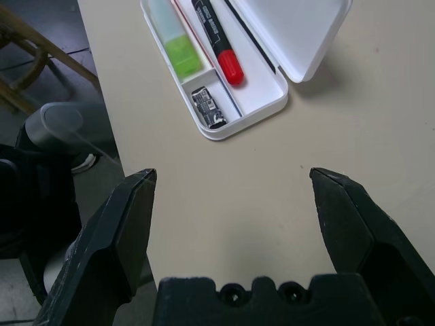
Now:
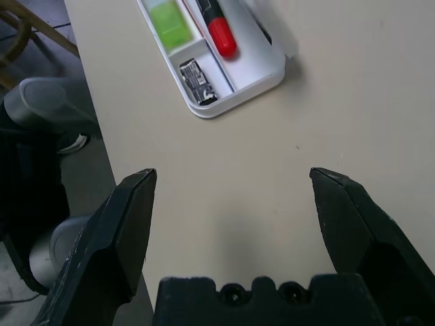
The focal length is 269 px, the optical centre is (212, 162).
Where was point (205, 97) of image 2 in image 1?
[215, 121]
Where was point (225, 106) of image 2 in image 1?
[233, 129]
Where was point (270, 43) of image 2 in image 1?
[274, 72]
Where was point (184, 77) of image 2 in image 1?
[196, 103]
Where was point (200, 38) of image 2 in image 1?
[211, 68]
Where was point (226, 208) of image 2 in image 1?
[236, 224]
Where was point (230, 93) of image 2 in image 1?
[238, 117]
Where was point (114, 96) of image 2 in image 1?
[131, 121]
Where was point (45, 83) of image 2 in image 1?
[63, 108]
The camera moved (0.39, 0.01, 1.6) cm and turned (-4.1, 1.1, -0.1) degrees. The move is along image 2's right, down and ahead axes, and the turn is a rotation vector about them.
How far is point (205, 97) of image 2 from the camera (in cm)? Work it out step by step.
In image 1: (215, 121)
Lens distortion: small
With the camera's turn undone = (215, 121) rotated by (4.1, -1.1, 0.1) degrees = (210, 101)
Shift in x = 210 − 205 = 5 px, too small to triangulate
Estimated depth ≈ 21.7 cm
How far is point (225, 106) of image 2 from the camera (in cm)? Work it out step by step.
In image 1: (233, 129)
Lens distortion: small
With the camera's turn undone = (233, 129) rotated by (4.1, -1.1, 0.1) degrees = (228, 109)
Shift in x = 228 − 225 = 3 px, too small to triangulate
Estimated depth ≈ 21.7 cm
